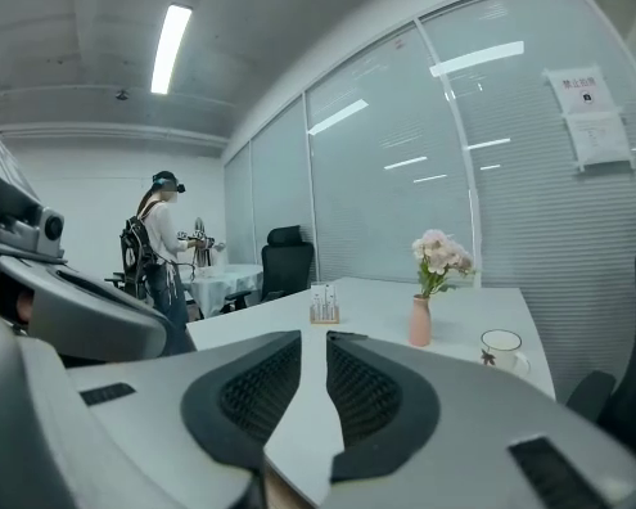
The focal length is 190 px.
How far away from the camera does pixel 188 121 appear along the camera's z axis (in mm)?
2438

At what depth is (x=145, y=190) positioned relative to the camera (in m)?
2.385

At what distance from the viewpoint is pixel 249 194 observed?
241.9 cm

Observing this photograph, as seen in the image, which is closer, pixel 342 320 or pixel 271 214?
pixel 342 320

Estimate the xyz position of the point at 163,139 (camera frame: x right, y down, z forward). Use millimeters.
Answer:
(-2462, -1785, 2230)

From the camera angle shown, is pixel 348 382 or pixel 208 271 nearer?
pixel 348 382

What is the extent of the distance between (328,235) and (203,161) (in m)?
3.066

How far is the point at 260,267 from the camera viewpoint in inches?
78.03

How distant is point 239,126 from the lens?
2.497m

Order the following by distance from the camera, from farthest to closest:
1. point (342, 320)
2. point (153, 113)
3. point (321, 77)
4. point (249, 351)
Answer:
1. point (153, 113)
2. point (321, 77)
3. point (342, 320)
4. point (249, 351)

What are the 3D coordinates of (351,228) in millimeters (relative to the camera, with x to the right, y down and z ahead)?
(233, -181, 1318)

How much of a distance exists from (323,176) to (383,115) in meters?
0.633

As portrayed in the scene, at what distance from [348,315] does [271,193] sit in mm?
1694

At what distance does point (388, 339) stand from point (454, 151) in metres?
0.935

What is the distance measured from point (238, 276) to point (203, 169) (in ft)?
8.550

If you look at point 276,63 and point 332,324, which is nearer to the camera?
point 332,324

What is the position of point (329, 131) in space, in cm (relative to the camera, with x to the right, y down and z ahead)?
(9.7, -95.5, 132.9)

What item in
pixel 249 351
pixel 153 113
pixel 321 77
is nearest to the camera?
pixel 249 351

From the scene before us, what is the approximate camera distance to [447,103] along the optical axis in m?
0.728

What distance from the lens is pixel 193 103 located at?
2196mm

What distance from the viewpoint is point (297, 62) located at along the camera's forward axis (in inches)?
56.98

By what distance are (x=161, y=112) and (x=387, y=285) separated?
397.8 cm

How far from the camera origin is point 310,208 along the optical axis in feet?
5.200
